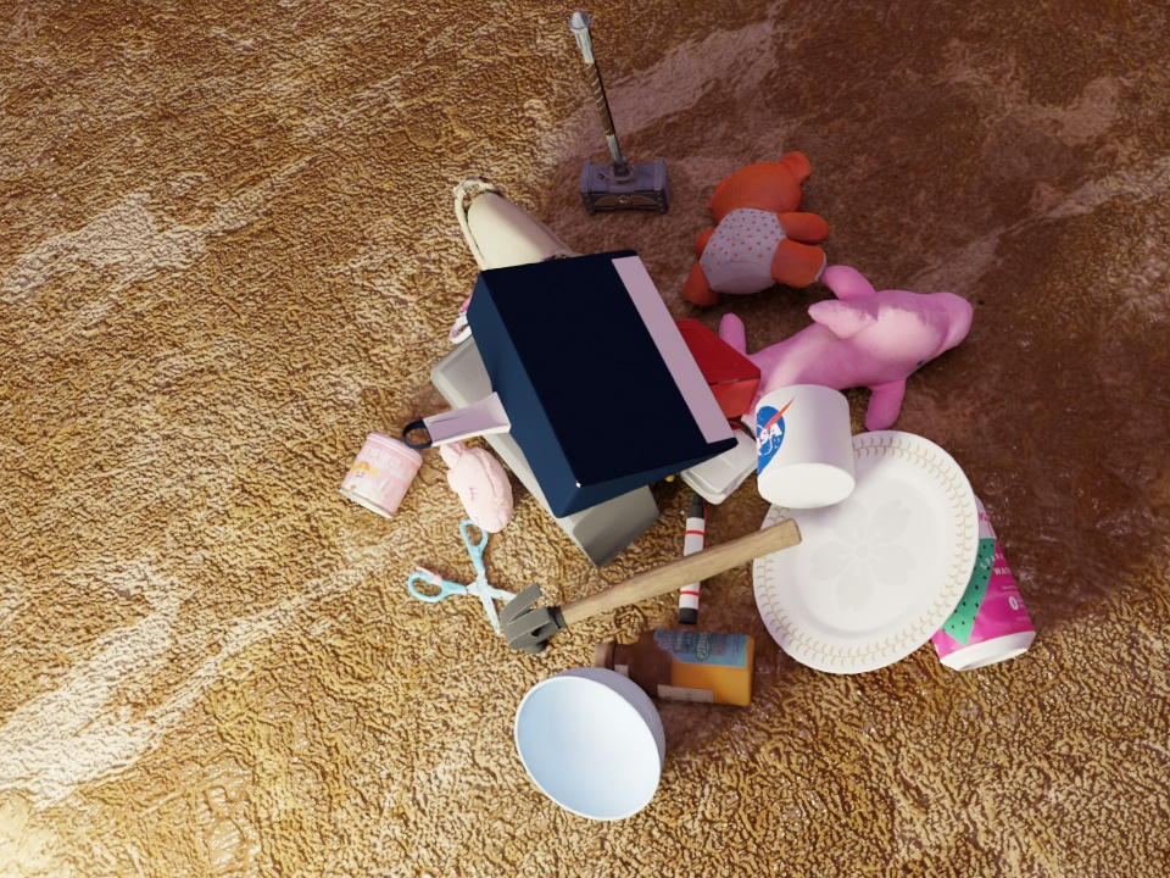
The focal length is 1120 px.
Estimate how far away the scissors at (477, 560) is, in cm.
121.2
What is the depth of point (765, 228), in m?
1.175
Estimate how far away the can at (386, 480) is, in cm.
124.0
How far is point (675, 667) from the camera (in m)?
1.069
